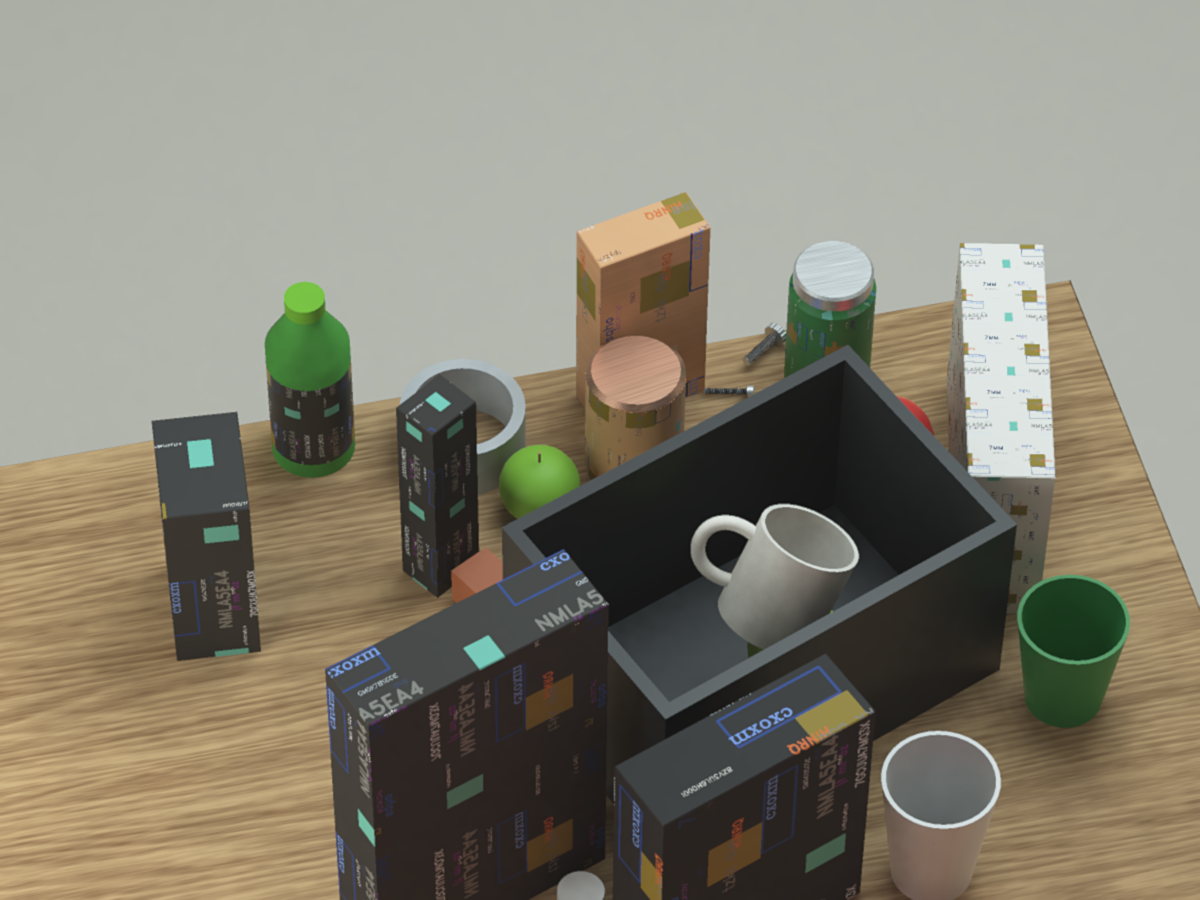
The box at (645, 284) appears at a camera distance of 11.5ft.
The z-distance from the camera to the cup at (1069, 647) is 11.4ft.
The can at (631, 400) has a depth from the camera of 11.5ft.
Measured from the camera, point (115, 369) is 14.8ft away.
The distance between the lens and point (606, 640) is 10.4ft.
